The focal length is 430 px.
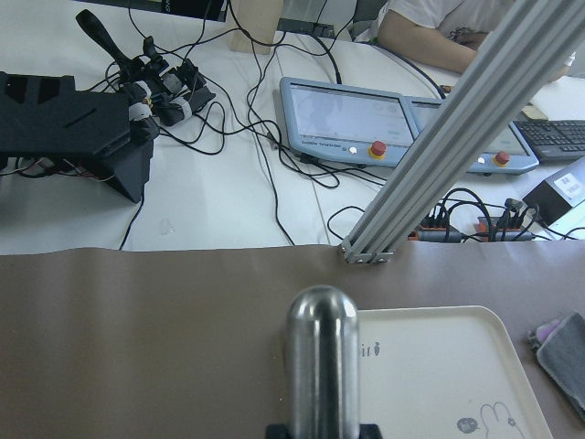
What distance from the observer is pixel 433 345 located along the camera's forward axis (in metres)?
0.54

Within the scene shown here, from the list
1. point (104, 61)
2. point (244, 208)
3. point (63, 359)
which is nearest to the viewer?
point (63, 359)

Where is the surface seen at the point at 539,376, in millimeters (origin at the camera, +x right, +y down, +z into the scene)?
(326, 204, 559)

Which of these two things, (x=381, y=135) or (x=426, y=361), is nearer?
(x=426, y=361)

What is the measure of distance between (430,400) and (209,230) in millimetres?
390

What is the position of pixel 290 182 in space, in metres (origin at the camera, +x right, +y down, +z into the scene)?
(-0.005, -0.072, 0.779)

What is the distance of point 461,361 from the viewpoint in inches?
21.12

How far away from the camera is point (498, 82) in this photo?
1.161ft

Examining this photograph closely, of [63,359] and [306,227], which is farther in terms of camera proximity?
[306,227]

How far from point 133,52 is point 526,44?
2.479ft

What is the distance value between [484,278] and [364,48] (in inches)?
29.05

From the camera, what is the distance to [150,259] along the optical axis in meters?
0.50

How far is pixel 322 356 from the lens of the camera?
0.12 m

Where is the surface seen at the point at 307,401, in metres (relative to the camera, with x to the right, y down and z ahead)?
(0.004, 0.050, 0.117)

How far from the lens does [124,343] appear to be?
1.434 feet

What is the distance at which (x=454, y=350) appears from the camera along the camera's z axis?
0.54m

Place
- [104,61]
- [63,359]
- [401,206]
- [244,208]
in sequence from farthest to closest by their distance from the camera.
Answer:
[104,61] → [244,208] → [401,206] → [63,359]

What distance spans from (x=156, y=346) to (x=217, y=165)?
386 millimetres

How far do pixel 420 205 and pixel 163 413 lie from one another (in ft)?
1.15

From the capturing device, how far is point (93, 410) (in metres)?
0.39

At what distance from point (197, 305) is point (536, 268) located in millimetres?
532

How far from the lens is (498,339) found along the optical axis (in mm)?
569

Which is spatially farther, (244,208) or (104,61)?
(104,61)
